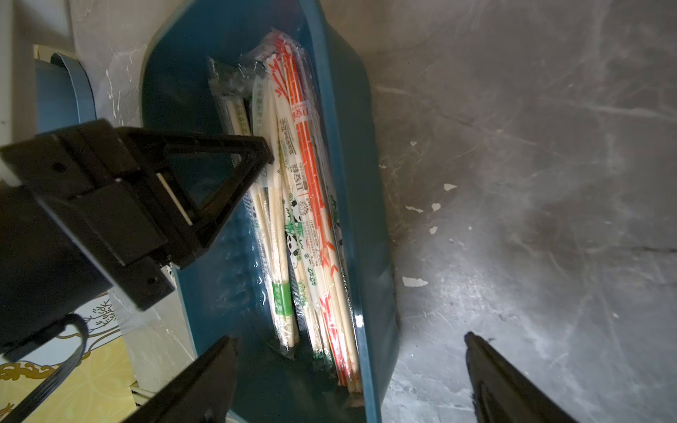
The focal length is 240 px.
[request] Do the fingers need to come up or go down in the wrist cam's view to aim at the dark teal plastic tray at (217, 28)?
[reply] Up
[request] Tell me how much farther the gripper must advance to line up with the dark teal plastic tray.
[reply] 11.1 cm
[request] hmm, the dark teal plastic tray... left of my hand or right?
[reply] Left
